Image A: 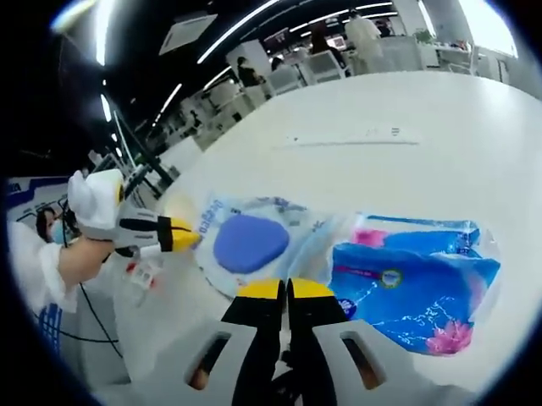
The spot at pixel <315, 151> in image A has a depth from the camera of 0.29 m.
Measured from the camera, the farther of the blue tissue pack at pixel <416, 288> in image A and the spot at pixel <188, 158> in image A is the spot at pixel <188, 158> in image A.
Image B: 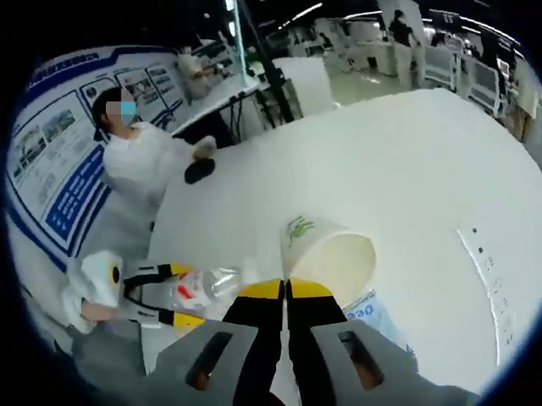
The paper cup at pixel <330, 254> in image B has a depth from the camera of 0.11 m.
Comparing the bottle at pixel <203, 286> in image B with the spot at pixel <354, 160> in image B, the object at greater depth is the spot at pixel <354, 160> in image B.
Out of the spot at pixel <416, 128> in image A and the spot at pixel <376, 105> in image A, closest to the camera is the spot at pixel <416, 128> in image A.
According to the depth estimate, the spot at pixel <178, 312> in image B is 0.18 m from the camera.
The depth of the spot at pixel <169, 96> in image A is 3.46 m.
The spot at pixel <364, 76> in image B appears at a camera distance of 2.95 m.
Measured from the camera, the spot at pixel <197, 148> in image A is 1.94 m away.
